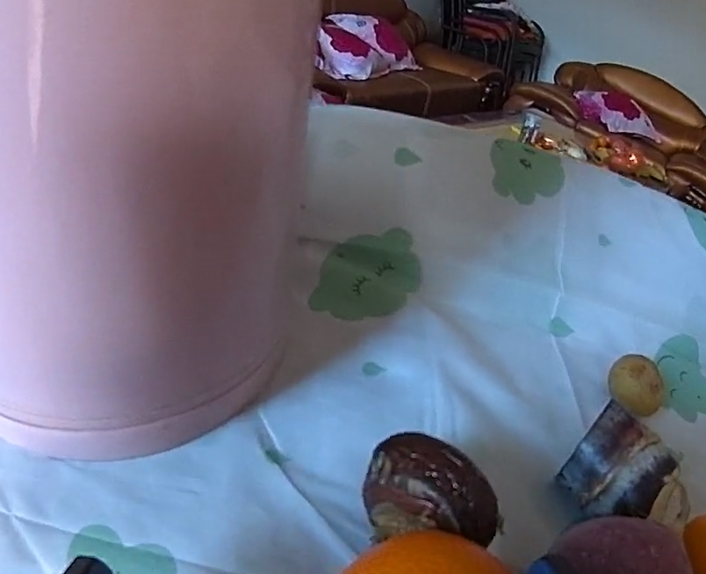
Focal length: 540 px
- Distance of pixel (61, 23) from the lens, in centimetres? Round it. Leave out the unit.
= 9
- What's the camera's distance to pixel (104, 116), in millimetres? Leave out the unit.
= 108
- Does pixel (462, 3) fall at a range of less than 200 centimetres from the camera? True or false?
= False
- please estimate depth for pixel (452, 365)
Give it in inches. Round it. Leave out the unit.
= 8
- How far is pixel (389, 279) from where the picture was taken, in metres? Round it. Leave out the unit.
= 0.26
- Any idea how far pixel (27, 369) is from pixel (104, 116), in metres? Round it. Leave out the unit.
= 0.08
